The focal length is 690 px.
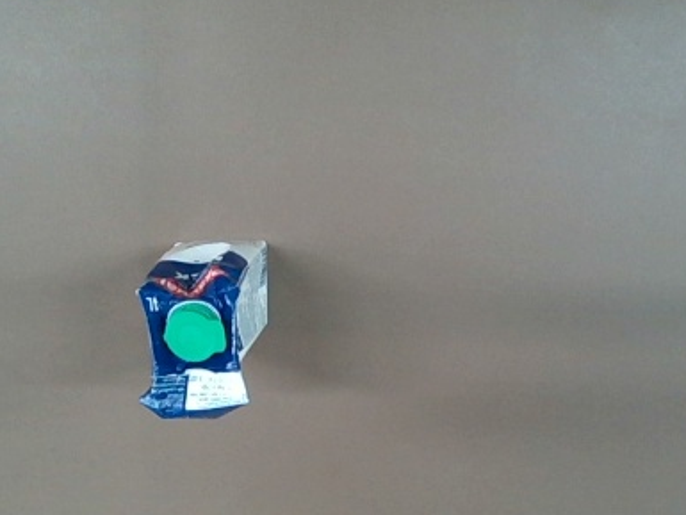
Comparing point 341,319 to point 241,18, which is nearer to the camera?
point 241,18

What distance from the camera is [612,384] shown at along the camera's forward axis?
1.961ft

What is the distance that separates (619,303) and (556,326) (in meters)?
0.055

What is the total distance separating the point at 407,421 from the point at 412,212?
181 mm

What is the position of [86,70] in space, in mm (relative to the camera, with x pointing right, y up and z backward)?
(-197, 143, -534)

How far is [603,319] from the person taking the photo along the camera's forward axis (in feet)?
1.930

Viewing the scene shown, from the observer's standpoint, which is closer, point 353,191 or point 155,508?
point 353,191

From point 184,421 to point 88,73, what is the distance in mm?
293

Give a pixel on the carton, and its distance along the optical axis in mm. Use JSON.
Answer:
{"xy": [200, 330], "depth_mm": 376}

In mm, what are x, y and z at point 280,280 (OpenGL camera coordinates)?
(-52, -20, -569)

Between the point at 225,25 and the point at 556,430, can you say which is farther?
the point at 556,430

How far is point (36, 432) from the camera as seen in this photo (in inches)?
22.79

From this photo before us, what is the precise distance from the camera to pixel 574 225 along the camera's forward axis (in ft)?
1.883

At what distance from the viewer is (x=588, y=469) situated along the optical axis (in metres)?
0.610

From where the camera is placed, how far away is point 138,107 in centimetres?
54.1

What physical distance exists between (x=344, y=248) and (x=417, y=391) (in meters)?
0.139

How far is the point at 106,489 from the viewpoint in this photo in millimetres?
591

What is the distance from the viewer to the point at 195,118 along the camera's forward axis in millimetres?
544
